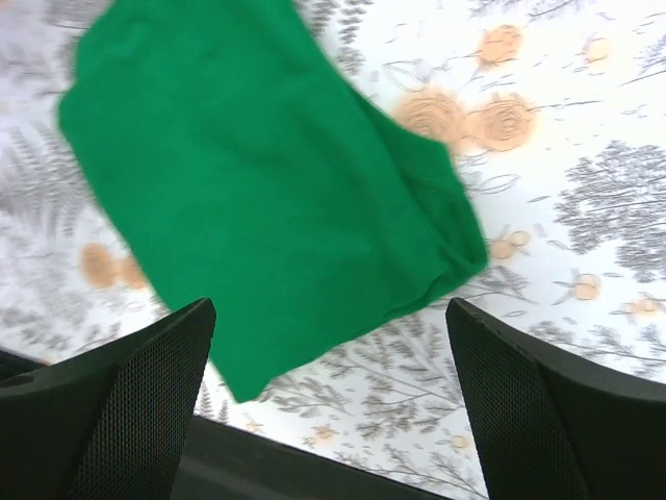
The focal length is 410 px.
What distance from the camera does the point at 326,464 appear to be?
305 millimetres

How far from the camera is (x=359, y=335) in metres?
0.252

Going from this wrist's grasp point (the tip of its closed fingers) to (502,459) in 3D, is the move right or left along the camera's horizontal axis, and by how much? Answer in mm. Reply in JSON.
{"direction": "right", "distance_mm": 43}

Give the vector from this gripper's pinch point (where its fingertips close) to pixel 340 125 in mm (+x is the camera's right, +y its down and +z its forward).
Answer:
(5, -85, 60)

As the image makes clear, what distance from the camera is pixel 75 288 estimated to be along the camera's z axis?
362 mm

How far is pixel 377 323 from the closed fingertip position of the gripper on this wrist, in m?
0.097

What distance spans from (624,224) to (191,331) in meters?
0.210

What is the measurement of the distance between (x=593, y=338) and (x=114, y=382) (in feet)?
0.766

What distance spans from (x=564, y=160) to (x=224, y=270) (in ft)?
0.673

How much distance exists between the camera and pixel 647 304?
0.685 ft

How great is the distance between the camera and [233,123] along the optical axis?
0.241 m

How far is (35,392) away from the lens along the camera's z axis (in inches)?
2.57

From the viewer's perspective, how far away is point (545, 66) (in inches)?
7.94

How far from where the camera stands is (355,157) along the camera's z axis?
0.210m

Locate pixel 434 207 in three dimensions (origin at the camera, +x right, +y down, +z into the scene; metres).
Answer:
(0.056, -0.026, 0.228)

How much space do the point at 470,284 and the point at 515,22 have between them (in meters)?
0.139

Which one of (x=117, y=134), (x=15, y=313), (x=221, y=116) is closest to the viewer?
(x=221, y=116)

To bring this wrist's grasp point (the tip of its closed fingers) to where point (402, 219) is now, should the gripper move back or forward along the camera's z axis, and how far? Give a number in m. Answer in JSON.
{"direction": "forward", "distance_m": 0.060}

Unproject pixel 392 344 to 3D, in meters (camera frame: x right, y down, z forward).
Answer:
(0.038, 0.058, 0.264)

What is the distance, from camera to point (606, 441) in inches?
2.44

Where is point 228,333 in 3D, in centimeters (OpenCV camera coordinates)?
(-7.0, 5.3, 27.2)

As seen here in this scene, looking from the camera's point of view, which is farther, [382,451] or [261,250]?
[382,451]

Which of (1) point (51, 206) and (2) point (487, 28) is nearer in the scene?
(2) point (487, 28)

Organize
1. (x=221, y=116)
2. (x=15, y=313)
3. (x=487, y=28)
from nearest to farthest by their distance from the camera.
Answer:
1. (x=487, y=28)
2. (x=221, y=116)
3. (x=15, y=313)

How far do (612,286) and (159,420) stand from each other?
0.221m

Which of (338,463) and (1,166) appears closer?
(338,463)
